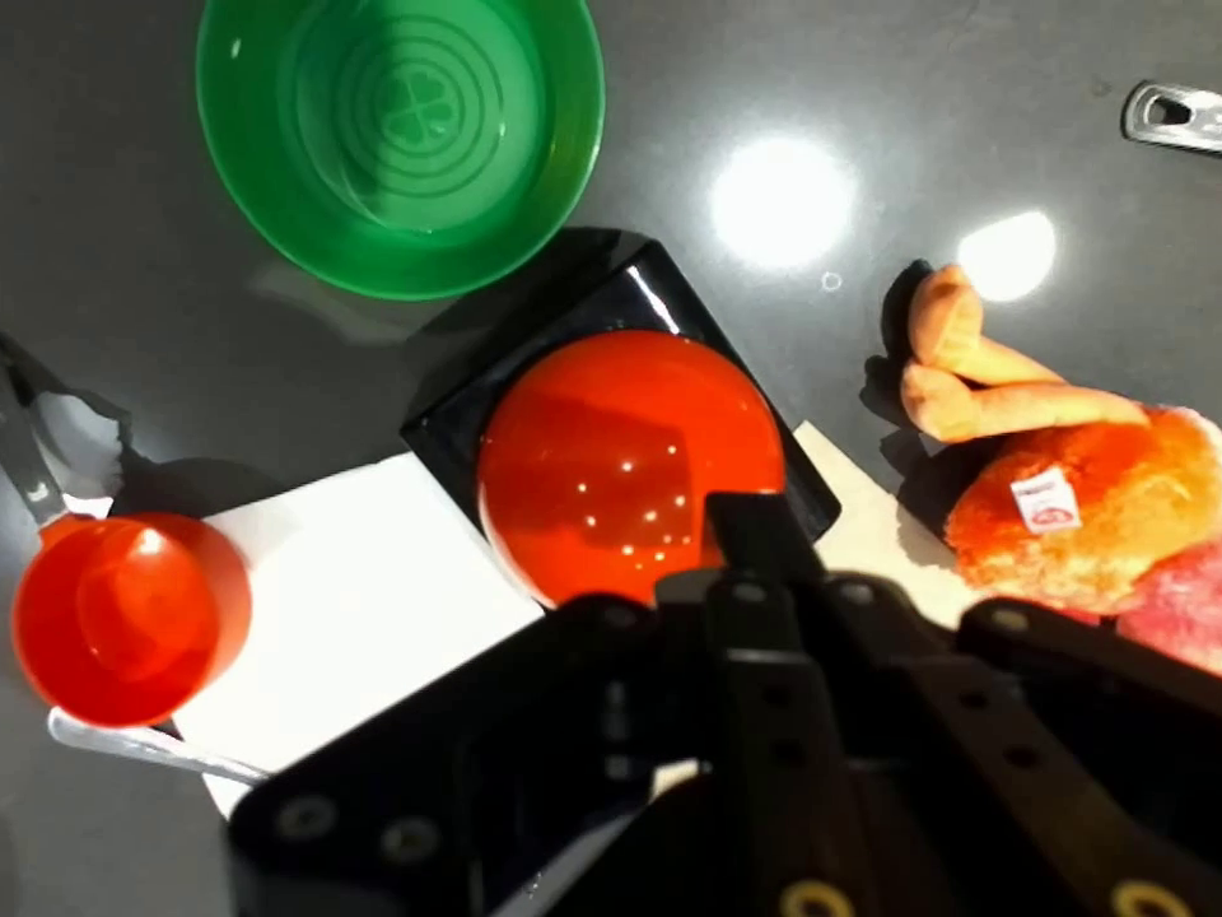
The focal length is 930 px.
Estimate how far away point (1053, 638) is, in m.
0.12
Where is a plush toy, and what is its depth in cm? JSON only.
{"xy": [1101, 524], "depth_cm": 30.5}
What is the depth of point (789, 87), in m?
0.33
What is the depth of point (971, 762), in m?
0.09
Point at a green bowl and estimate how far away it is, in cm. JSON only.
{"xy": [400, 112], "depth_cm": 31.8}
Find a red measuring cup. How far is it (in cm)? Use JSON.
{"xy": [134, 587], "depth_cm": 35.5}
